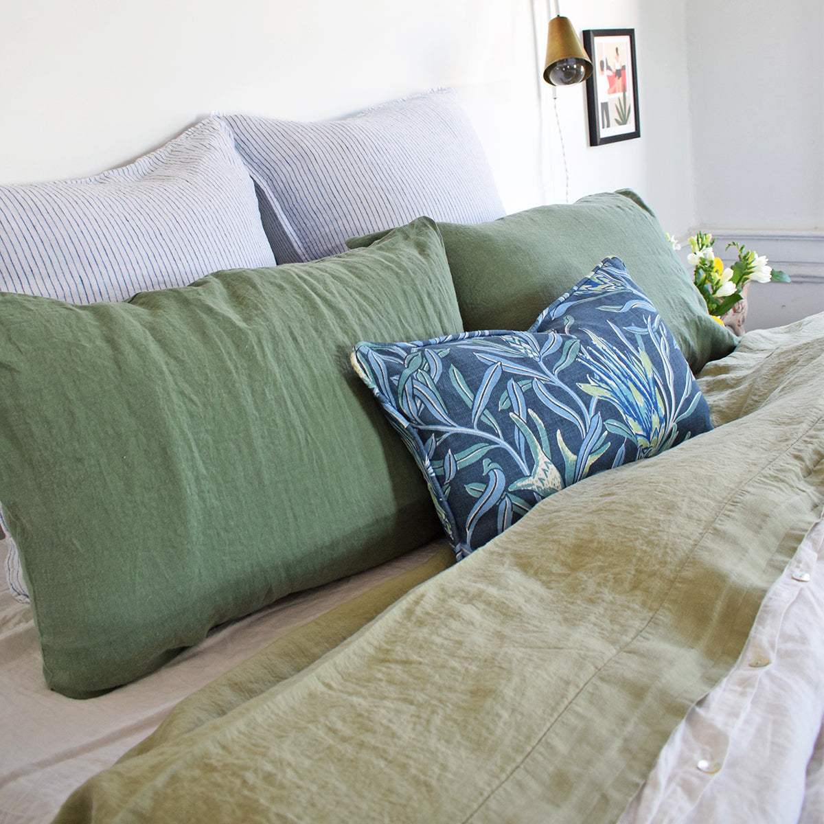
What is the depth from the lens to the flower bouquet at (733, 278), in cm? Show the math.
Edges: (710, 314), (787, 274)
Real size across the line of sight: about 20.9 cm
Size in pixels = sqrt((787 - 710)^2 + (314 - 274)^2) = 87 px
Focal length: about 780 px
Depth = focal length * real size / size in pixels = 780 * 20.9 / 87 = 187.4 cm
